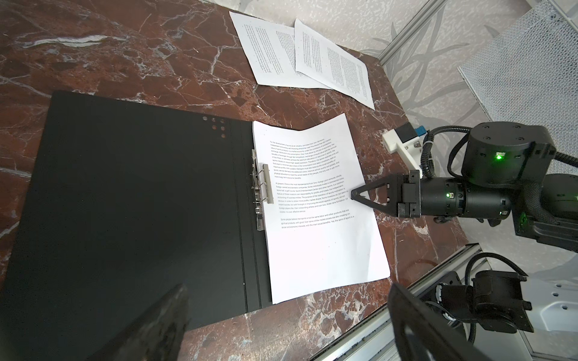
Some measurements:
The arm sets a ruler down so it separates the open folder @ x=141, y=187 from the clip @ x=261, y=193. Which side of the ruler is the open folder @ x=141, y=187 on in the image, left or right?
a. left
b. right

a.

Suppose the planner flips the frame vertically. Which side, right or left, holds the open folder @ x=141, y=187?
a. right
b. left

b.

